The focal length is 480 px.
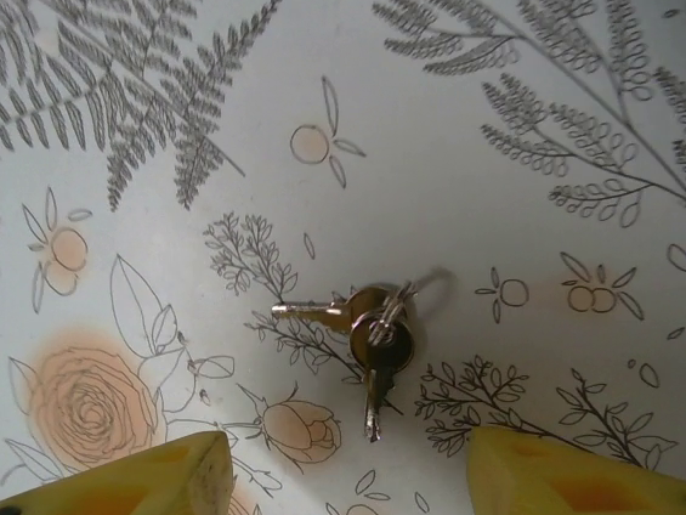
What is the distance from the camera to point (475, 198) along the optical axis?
9.5 centimetres

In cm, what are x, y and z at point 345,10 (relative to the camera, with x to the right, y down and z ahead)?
(0.0, -4.9, 9.6)

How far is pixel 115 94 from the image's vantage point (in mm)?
109

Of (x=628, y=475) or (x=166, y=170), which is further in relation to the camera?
(x=166, y=170)

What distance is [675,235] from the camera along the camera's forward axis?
0.289ft

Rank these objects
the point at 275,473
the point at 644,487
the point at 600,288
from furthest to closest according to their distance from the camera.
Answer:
the point at 275,473, the point at 600,288, the point at 644,487

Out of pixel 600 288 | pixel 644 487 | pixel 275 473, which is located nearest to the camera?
pixel 644 487

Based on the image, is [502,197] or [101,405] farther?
[101,405]

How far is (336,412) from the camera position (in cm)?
10.8

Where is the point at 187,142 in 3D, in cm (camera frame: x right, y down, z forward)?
(-3.5, -2.6, 10.7)

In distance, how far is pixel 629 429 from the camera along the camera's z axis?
0.310ft

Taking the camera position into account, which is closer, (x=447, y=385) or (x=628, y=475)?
(x=628, y=475)

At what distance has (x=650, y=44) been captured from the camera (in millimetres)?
85

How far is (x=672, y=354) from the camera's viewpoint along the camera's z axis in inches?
3.58

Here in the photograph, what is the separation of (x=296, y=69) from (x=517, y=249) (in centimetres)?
5.8

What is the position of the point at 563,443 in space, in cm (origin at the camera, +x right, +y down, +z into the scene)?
(4.6, 3.9, 9.8)

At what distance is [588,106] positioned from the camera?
0.291ft

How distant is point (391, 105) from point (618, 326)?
0.063 meters

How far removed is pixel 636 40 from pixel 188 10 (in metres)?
0.089

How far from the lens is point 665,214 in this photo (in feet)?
0.289

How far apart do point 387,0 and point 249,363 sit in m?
0.083

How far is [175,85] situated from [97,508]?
0.275ft

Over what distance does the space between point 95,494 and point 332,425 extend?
0.171 feet
